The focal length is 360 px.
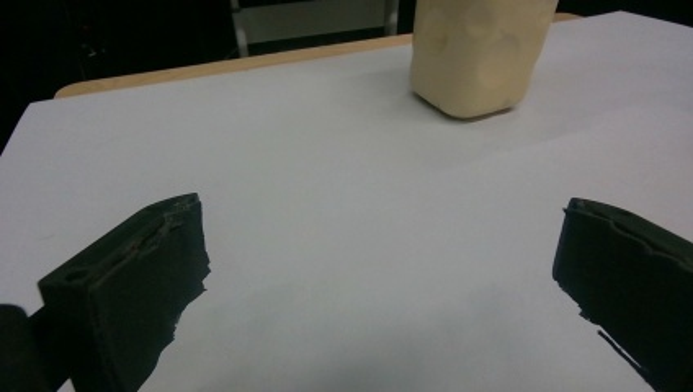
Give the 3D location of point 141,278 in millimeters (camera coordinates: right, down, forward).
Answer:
(-37, 15, 64)

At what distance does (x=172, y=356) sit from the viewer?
14.8cm

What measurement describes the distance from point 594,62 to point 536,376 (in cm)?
39.4

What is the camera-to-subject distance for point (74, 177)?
241 mm

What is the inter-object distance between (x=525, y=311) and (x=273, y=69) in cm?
33.7

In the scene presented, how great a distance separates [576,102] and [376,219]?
0.805ft

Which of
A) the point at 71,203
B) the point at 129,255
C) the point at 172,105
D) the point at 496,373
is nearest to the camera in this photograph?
the point at 129,255

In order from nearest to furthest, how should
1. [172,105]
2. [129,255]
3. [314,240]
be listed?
[129,255]
[314,240]
[172,105]

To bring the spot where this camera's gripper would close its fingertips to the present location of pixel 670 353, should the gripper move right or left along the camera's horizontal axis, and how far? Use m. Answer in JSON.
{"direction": "right", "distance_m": 0.049}

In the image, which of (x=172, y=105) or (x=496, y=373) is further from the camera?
(x=172, y=105)

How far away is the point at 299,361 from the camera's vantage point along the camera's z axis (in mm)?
146

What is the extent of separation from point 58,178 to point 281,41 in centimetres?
156.8

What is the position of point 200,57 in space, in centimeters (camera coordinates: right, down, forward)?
(-63.8, -60.4, 153.8)

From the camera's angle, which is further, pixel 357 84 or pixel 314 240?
pixel 357 84

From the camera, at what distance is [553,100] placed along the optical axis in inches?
12.79

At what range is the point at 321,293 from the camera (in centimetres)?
17.1

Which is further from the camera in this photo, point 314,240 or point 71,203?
point 71,203

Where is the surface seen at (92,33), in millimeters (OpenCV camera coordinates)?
(-1040, -668, 1439)

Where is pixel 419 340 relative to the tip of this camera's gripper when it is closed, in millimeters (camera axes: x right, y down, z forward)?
(22, 55, 39)

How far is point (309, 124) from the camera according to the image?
0.961 feet

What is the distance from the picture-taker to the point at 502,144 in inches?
10.62

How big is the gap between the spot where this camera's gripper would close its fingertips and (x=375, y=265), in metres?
0.07

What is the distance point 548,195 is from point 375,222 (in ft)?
0.38

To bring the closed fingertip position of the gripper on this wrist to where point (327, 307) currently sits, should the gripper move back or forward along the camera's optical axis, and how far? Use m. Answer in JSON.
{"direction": "forward", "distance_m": 0.051}

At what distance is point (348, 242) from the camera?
0.20m

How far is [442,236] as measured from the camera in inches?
7.81

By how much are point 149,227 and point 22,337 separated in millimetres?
26
